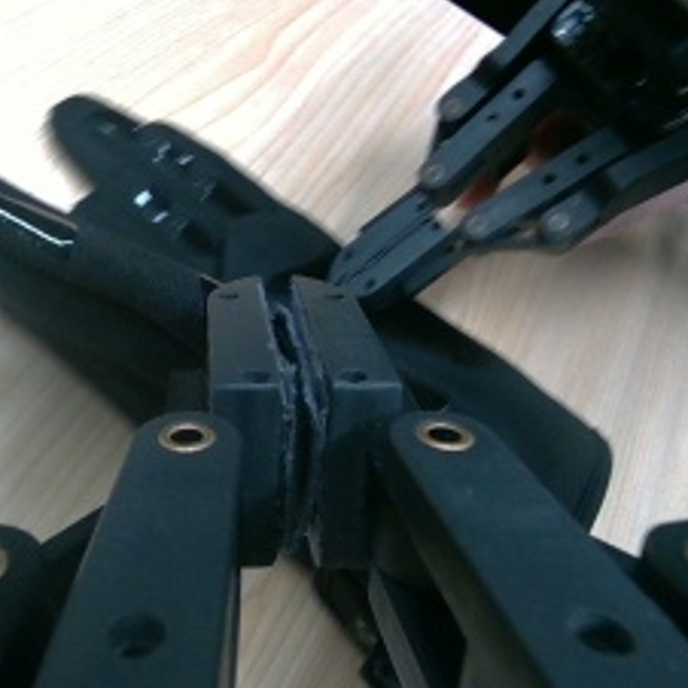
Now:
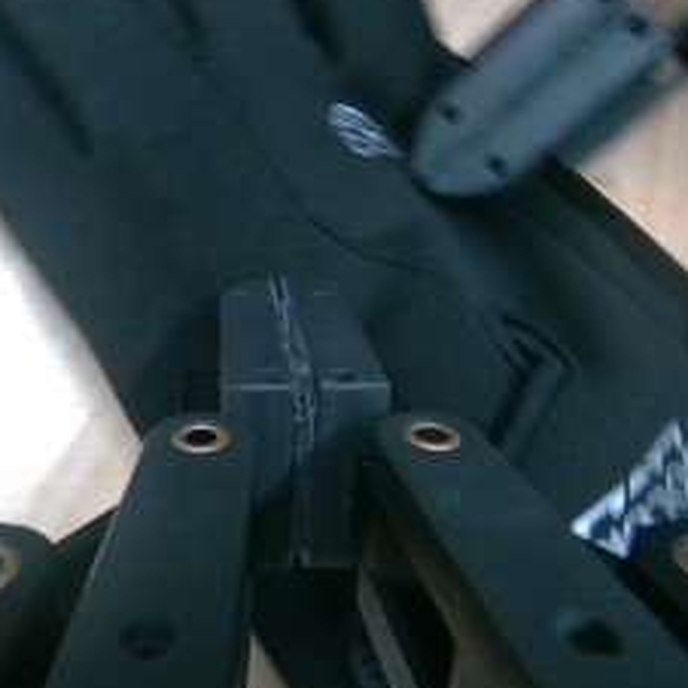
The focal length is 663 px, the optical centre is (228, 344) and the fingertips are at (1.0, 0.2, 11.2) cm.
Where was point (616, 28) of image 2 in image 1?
[429, 226]
